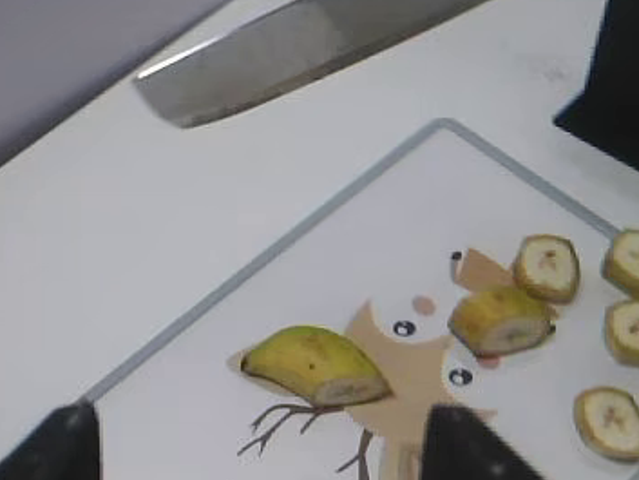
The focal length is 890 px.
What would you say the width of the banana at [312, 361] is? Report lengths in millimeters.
36

